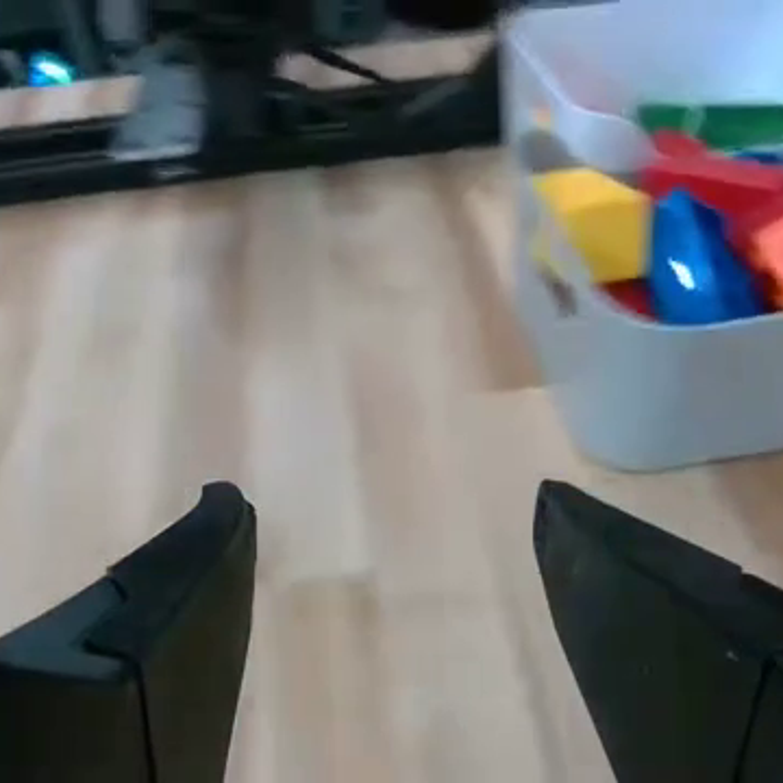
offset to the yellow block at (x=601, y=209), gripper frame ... 0.089 m to the right / 0.032 m up / 0.170 m forward.
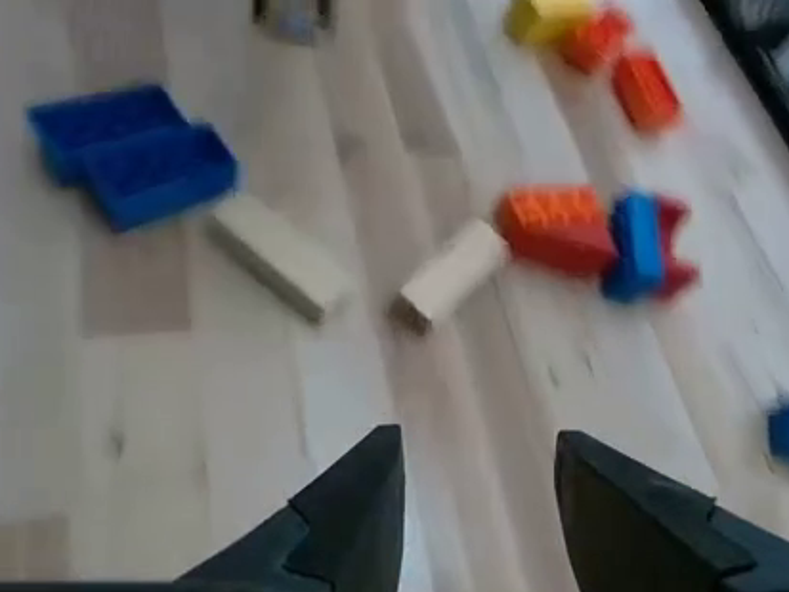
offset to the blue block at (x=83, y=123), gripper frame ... 0.175 m to the left / 0.051 m up / 0.214 m forward.
